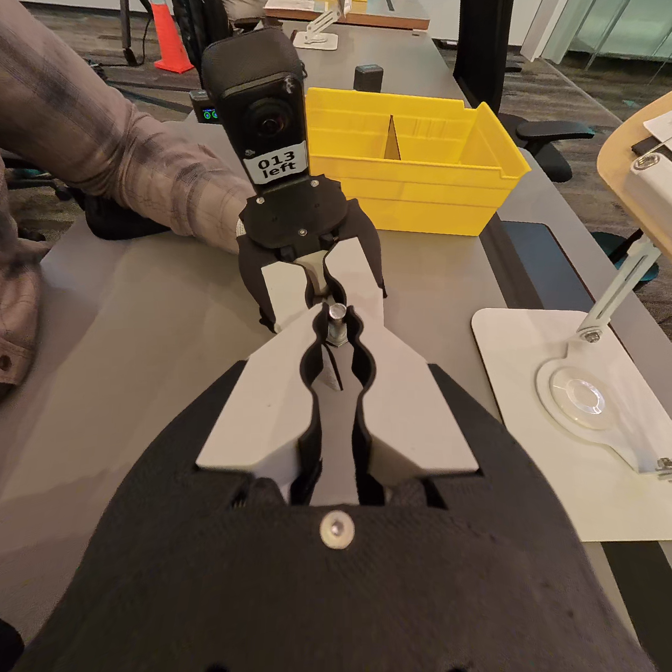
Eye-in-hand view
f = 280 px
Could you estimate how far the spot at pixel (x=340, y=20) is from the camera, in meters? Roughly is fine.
1.28 m or so.
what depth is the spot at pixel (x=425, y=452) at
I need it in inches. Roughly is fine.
Roughly 3 in from the viewpoint.
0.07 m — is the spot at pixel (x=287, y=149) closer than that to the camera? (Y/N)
N
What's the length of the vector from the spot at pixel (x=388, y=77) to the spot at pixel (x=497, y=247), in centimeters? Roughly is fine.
Somewhere around 90 cm.
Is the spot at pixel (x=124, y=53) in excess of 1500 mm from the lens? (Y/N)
Y
